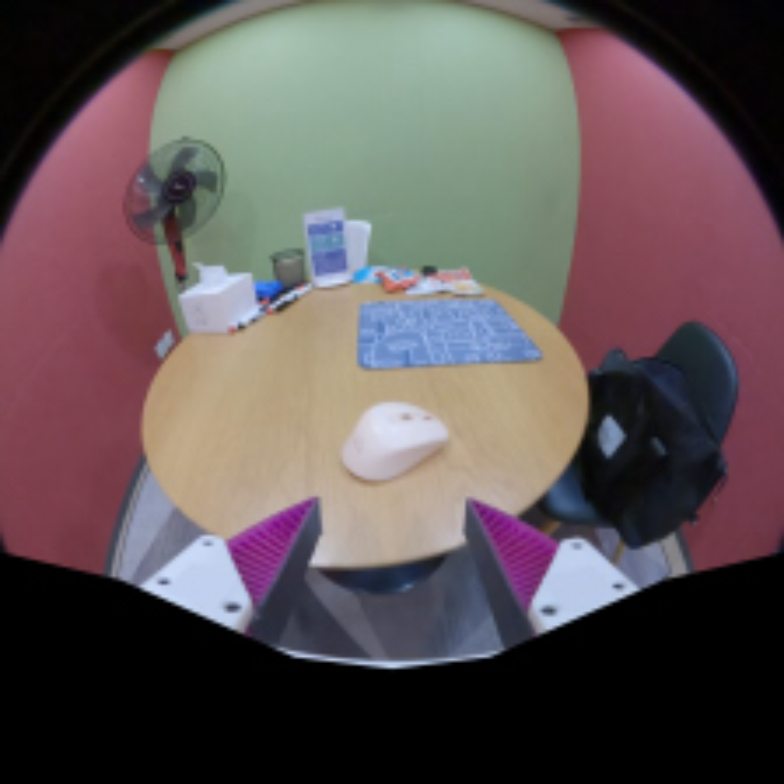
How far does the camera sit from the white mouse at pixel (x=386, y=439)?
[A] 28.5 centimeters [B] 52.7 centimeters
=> [A] 28.5 centimeters
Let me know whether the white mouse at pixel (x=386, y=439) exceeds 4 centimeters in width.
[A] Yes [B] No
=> [A] Yes
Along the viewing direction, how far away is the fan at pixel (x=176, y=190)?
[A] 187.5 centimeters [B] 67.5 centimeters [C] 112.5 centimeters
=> [B] 67.5 centimeters
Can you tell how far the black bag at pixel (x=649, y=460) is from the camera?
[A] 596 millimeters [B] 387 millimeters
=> [B] 387 millimeters
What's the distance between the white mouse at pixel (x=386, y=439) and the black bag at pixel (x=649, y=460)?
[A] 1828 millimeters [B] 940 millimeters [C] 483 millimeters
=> [C] 483 millimeters
